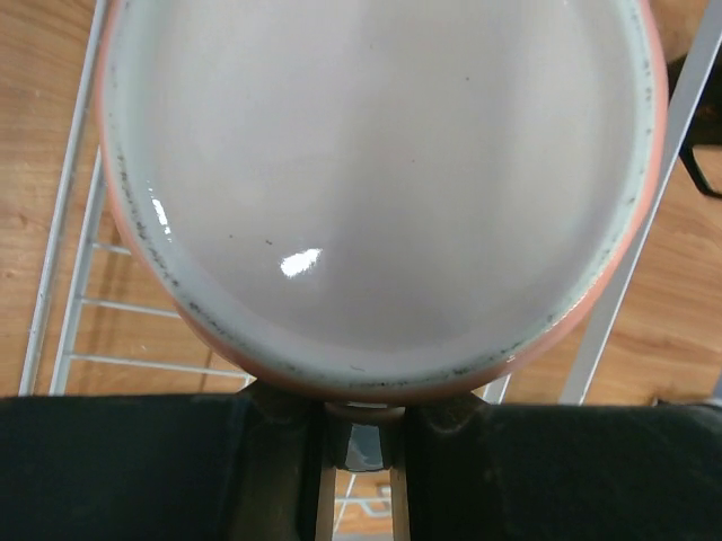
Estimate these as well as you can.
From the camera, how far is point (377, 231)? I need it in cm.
The camera is 7.4 centimeters from point (377, 231).
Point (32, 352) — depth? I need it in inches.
It's about 8.8 inches away.
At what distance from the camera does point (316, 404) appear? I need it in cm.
That's 7.7 centimeters.
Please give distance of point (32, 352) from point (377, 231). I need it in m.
roughly 0.234 meters
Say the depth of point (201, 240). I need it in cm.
7.4 centimeters or so.
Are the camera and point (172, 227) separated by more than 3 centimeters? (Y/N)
Y
